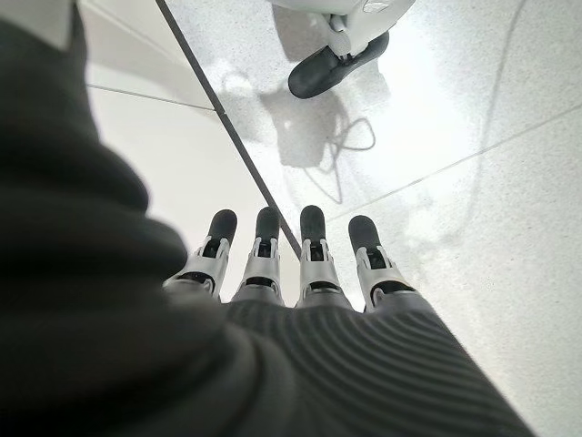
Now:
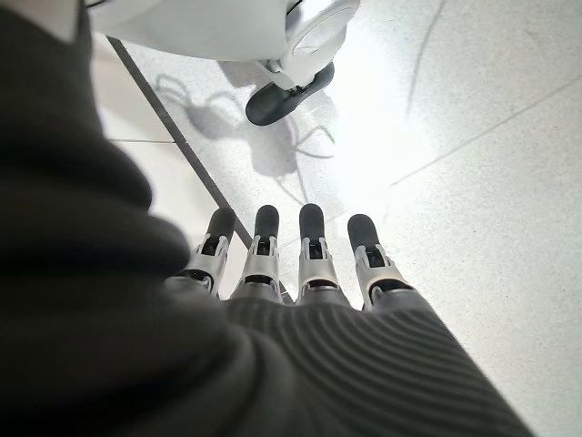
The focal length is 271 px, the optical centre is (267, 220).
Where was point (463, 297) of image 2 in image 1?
[507, 298]
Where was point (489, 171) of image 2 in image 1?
[555, 162]
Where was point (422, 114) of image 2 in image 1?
[484, 92]
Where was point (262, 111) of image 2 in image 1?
[305, 82]
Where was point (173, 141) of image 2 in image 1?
[213, 109]
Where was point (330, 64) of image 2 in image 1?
[387, 32]
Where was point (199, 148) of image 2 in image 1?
[237, 120]
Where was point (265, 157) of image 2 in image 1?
[304, 132]
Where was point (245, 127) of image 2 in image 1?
[285, 99]
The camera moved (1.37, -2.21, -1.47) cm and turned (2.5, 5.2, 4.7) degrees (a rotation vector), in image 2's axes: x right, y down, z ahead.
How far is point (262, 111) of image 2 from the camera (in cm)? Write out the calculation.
Same point in image 1: (305, 82)
Lens distortion: small
Corrected for the turn = (305, 82) rotated by (-2.5, -5.2, -4.7) degrees = (269, 96)
Disparity in y = 96 - 111 = -15 px
Pixels from centre = 96 - 220 = -124 px
Depth = (focal length · move down - pixels from centre · move ahead) / disparity = (271 · (-2.21) - (-124) · (-1.47)) / (-15) = (-598.91 - 182.28) / (-15) = -781.19 / (-15) = 52.1 cm
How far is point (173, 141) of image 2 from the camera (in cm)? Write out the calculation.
Same point in image 1: (213, 109)
Lens distortion: small
Corrected for the turn = (213, 109) rotated by (-2.5, -5.2, -4.7) degrees = (179, 126)
Disparity in y = 126 - 141 = -15 px
Pixels from centre = 126 - 220 = -94 px
Depth = (focal length · move down - pixels from centre · move ahead) / disparity = (271 · (-2.21) - (-94) · (-1.47)) / (-15) = (-598.91 - 138.18) / (-15) = -737.09 / (-15) = 49.1 cm
